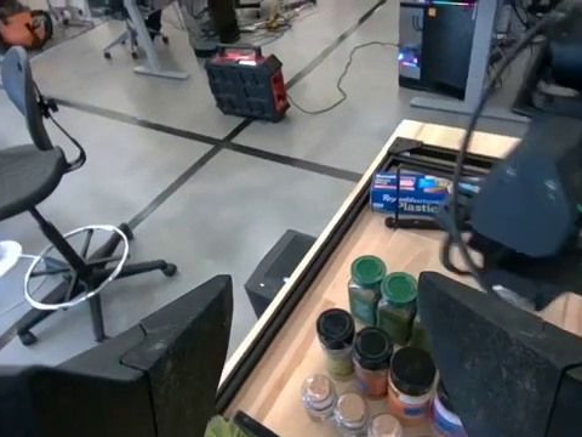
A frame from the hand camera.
<question>What about the green-lidded spice jar at (369, 267), within 0.3 meters of the jaw tips?</question>
<answer>No</answer>
